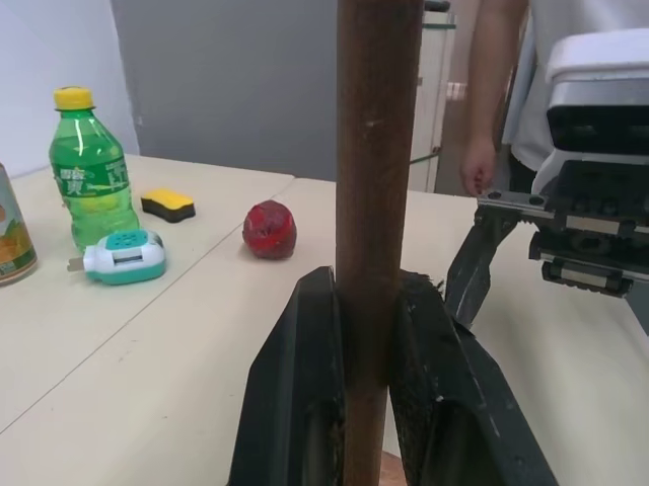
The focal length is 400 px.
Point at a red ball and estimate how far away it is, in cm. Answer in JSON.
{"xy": [269, 225], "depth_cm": 39.2}
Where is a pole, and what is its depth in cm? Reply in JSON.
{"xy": [379, 30], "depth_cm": 6.2}
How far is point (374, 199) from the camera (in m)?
0.07
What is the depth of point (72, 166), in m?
0.36
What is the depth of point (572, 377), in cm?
28.2
